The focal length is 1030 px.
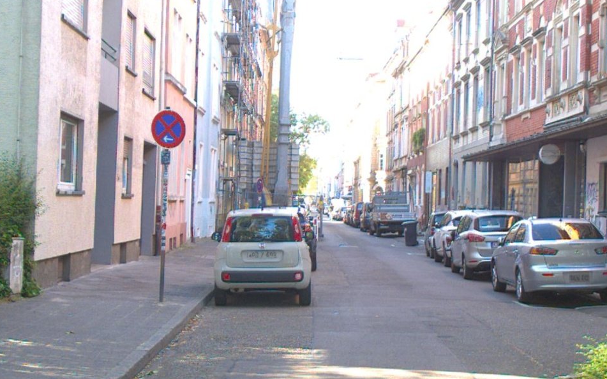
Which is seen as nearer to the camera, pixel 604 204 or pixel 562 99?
pixel 604 204

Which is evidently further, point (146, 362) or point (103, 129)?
point (103, 129)

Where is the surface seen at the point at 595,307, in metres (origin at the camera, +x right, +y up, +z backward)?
(5.01, -1.93, -17.78)

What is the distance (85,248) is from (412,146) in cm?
5454

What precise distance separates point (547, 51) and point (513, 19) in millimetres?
5843

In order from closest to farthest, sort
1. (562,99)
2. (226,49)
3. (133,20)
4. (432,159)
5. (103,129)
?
(103,129)
(133,20)
(562,99)
(226,49)
(432,159)

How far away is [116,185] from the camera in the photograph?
889 inches

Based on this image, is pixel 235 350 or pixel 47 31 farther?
pixel 47 31

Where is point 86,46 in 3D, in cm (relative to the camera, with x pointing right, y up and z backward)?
(-397, 248, -1877)

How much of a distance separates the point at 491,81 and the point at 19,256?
32.2 metres

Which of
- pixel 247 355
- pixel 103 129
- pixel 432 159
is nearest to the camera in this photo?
pixel 247 355

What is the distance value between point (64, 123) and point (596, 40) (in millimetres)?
15656

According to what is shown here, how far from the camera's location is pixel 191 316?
14470 mm

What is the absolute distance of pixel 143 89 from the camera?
25.6 metres

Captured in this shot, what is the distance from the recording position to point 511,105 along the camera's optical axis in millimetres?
39909

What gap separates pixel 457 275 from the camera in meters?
25.6

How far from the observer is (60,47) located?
16757mm

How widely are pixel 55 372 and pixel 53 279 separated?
8.19 meters

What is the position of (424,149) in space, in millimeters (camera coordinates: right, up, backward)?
(8081, 2533, -68915)

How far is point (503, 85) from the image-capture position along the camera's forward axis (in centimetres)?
4265

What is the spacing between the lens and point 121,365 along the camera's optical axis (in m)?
9.61

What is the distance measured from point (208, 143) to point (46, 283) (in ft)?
84.6

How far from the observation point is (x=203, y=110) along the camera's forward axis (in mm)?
39588
